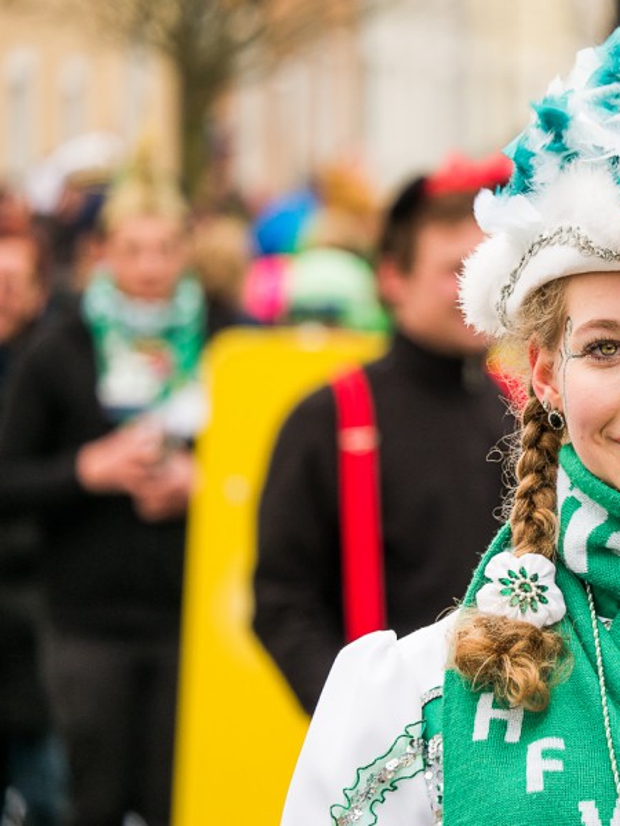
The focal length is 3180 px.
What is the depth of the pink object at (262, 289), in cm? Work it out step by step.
Edges: (265, 255), (266, 324)
Real span: about 27.6 cm
Apparent span = sqrt((266 - 265)^2 + (324 - 255)^2) = 69 px
Distance from the camera = focal length * real span / apparent span = 3180 * 27.6 / 69 = 1272.0 cm
